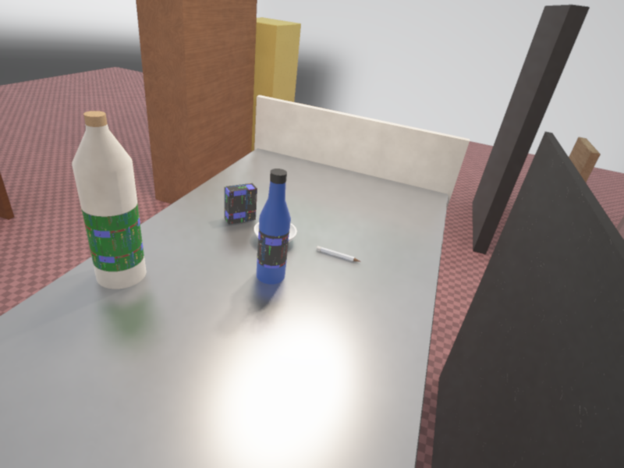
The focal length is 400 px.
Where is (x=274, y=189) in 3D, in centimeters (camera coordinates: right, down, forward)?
(-6.7, -8.0, 70.7)

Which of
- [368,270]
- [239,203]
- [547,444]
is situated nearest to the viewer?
[547,444]

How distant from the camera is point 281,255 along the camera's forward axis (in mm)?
770

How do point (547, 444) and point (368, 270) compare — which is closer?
point (547, 444)

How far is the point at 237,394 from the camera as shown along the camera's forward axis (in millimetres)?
580

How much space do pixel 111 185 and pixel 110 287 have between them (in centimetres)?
20.9

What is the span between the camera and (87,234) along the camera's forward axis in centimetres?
68.9

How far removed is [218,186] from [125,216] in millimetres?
478

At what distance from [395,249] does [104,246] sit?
0.627 meters

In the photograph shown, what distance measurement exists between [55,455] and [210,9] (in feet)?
7.680

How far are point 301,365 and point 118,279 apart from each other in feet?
1.214

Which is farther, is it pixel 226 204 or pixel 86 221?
pixel 226 204

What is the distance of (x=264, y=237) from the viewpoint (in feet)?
2.453

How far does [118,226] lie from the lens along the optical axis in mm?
676

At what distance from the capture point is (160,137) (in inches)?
96.10

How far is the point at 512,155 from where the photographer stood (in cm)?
225.4

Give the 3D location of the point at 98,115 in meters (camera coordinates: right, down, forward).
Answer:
(-0.326, -0.182, 0.608)

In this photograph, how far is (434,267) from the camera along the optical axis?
0.918 m

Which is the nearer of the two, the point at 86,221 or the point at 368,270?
the point at 86,221

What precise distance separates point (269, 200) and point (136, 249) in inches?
10.17

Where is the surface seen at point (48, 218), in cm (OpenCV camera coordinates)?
(-155.7, -9.0, 235.6)

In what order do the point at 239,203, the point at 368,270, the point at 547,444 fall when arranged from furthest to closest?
1. the point at 239,203
2. the point at 368,270
3. the point at 547,444

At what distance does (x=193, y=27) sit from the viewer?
2137 mm
